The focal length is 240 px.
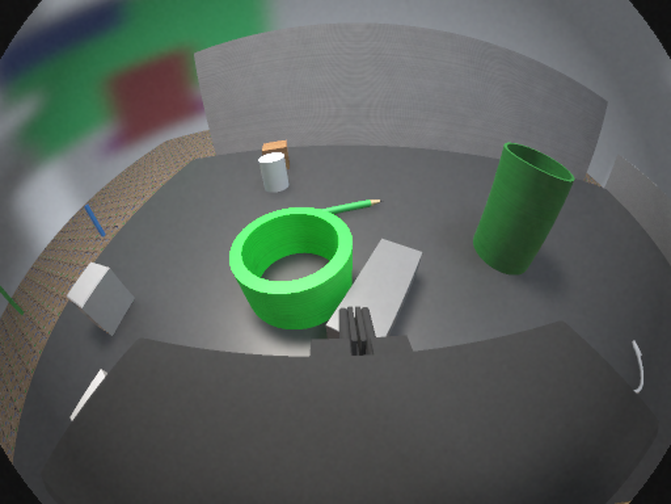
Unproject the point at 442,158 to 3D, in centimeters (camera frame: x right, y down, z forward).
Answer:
(21.1, -18.5, 41.8)

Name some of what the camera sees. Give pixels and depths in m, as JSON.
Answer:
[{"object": "block", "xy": [380, 288], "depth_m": 0.171}, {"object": "cube", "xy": [277, 147], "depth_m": 0.363}, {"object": "cylinder", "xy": [274, 172], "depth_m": 0.313}, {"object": "mug", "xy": [520, 208], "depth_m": 0.161}]

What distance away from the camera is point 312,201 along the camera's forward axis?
1.017 ft

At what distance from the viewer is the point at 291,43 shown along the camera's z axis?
0.408 meters

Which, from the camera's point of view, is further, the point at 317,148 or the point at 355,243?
the point at 317,148

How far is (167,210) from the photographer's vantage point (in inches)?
12.90

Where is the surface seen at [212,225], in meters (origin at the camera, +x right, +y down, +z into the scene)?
(-0.160, -0.035, 0.286)

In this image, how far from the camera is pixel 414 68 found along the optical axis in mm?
430

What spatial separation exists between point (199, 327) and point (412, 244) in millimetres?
220

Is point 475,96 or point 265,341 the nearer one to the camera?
point 265,341

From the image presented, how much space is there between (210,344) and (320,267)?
12.2cm

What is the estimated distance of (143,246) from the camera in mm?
265

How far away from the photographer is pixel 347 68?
449 mm

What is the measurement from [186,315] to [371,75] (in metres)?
0.587

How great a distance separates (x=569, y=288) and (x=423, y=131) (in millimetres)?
505

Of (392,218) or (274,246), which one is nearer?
(274,246)

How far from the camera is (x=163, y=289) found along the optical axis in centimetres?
21.0

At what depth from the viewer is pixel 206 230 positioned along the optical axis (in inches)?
10.97
